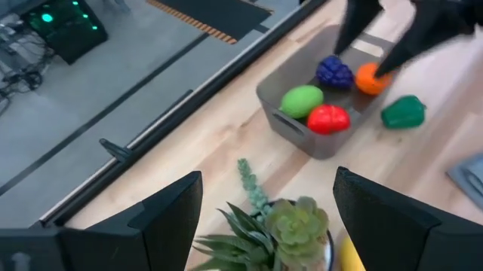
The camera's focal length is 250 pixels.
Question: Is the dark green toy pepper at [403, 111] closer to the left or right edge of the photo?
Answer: right

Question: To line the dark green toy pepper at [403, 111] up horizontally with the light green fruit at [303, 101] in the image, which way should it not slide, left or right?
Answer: right

